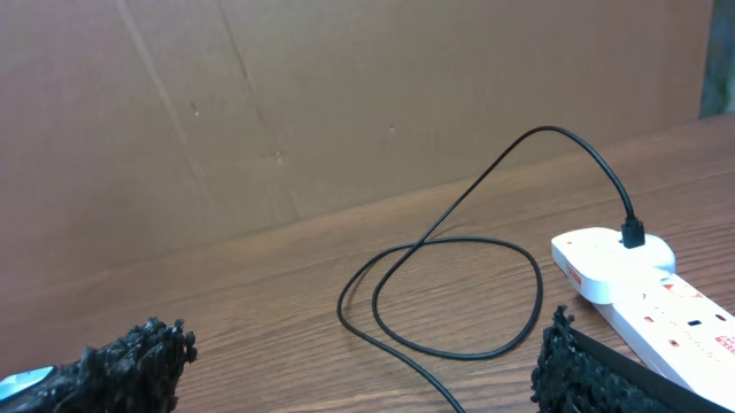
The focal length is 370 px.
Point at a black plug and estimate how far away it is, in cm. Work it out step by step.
Position in the image: (634, 231)
Edges: (633, 218), (633, 247)
Apparent size = 247 - 218 = 29 px
True size ≈ 2.4 cm
Depth = focal length × true size / apparent size = 370 × 2.4 / 29 = 30.6 cm
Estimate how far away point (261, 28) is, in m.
0.540
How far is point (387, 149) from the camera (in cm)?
60.7
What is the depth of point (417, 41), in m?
0.543
